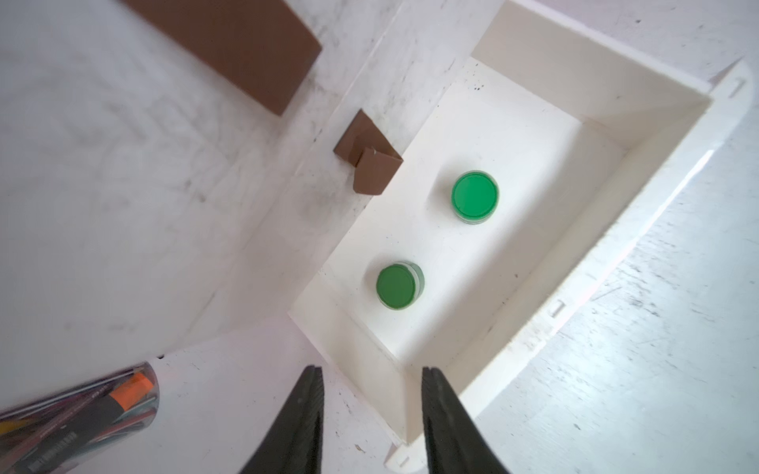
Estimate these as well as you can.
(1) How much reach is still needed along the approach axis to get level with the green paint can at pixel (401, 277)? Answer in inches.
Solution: The forward offset of the green paint can at pixel (401, 277) from the gripper's fingertips along the approach axis is 4.3 inches.
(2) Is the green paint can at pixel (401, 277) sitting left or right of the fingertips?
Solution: Horizontally, the green paint can at pixel (401, 277) is offset from the gripper to the right.
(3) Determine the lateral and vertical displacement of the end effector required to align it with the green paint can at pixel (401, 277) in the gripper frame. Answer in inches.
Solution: Aligning the claw with the green paint can at pixel (401, 277) in the gripper's own frame takes 0.7 inches right and 1.4 inches down.
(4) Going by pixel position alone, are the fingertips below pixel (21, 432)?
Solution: No.
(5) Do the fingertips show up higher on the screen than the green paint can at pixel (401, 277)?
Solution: No.
